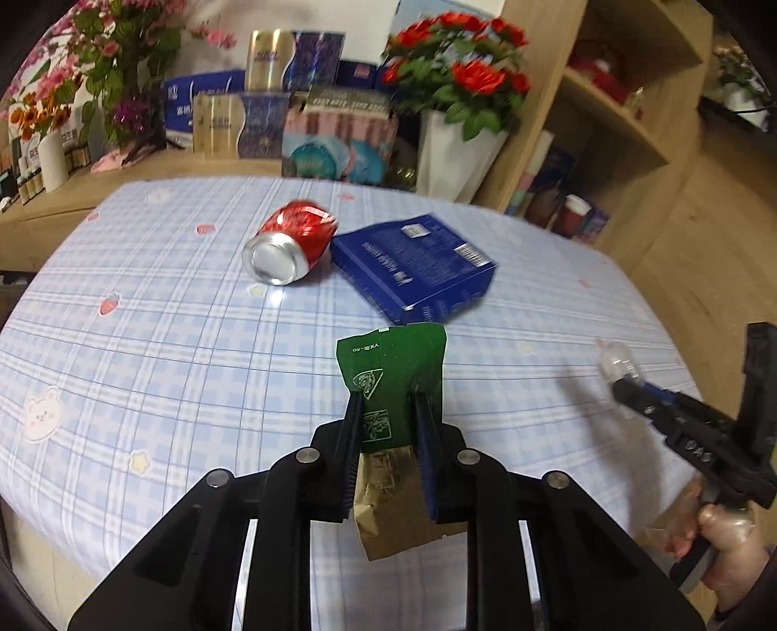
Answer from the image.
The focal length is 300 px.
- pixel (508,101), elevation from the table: 9.0 inches
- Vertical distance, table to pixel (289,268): 1.2 inches
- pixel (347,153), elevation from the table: 2.1 inches
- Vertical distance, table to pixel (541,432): 0.0 inches
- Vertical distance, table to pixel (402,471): 3.6 inches
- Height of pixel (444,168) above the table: 2.2 inches
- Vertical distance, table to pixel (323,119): 4.3 inches
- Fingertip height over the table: 3.4 inches
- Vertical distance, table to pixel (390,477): 3.6 inches
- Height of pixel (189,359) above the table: 0.0 inches
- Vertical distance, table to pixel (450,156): 3.3 inches
